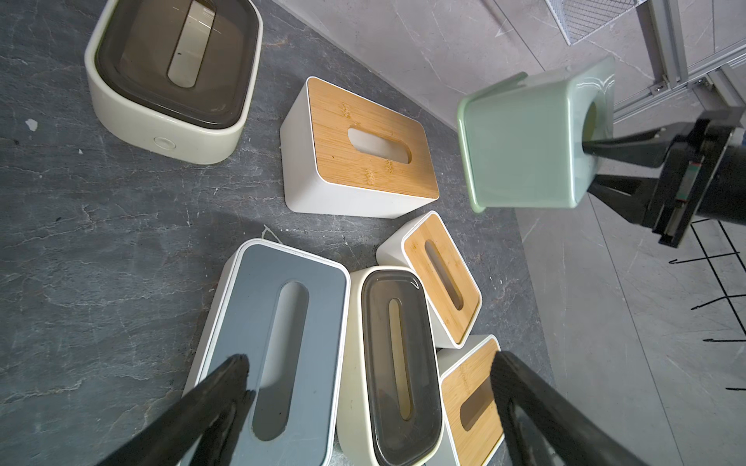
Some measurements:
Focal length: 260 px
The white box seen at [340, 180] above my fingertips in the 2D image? Yes.
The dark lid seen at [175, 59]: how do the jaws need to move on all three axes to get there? 185 millimeters left, 106 millimeters up and 220 millimeters forward, relative to the hand.
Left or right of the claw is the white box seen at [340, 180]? I'm going with left.
